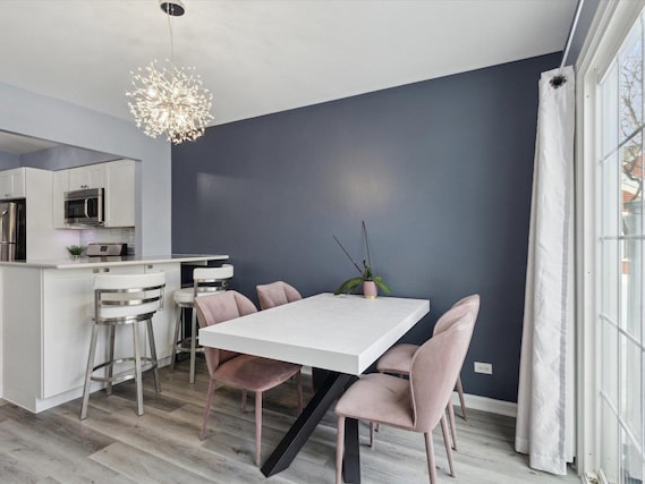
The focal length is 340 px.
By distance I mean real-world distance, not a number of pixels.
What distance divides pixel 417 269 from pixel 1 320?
3.41 metres

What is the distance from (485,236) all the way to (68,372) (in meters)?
3.36

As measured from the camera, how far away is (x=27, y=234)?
15.1 feet

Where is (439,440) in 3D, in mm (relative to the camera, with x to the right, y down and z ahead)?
(741, 1259, 2172)

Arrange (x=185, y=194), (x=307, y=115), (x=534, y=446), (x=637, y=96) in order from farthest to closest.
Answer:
1. (x=185, y=194)
2. (x=307, y=115)
3. (x=534, y=446)
4. (x=637, y=96)

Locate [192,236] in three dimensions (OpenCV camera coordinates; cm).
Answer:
(-156, -7, 412)

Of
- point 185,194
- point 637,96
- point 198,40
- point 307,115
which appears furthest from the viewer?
point 185,194

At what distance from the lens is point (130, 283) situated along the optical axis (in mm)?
2494

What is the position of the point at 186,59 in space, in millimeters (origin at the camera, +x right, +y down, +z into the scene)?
(-1000, -1341, 2529)

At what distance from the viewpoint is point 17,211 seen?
4.58 m

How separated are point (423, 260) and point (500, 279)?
577 mm

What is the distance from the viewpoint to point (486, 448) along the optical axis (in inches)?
82.0

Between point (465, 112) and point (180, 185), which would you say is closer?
point (465, 112)

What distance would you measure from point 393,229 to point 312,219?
83 centimetres

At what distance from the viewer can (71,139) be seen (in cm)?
330

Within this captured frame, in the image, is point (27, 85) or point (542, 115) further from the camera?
point (27, 85)

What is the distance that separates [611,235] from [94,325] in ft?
10.7

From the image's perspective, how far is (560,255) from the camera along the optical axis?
191 centimetres

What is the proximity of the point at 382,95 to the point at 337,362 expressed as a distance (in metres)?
2.41

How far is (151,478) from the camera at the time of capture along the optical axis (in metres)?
1.80

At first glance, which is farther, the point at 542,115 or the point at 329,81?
the point at 329,81

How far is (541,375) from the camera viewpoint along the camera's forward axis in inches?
75.1

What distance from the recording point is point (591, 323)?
71.8 inches
